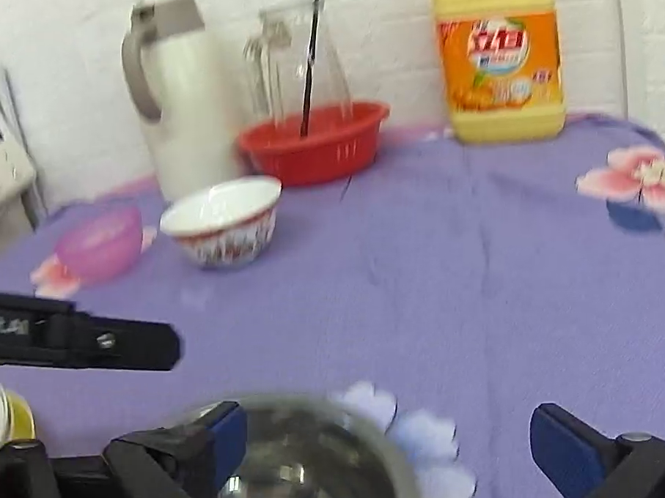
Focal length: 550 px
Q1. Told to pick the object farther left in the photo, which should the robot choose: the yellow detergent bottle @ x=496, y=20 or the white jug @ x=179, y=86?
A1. the white jug

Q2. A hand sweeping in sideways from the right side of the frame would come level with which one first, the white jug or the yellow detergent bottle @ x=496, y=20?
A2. the yellow detergent bottle

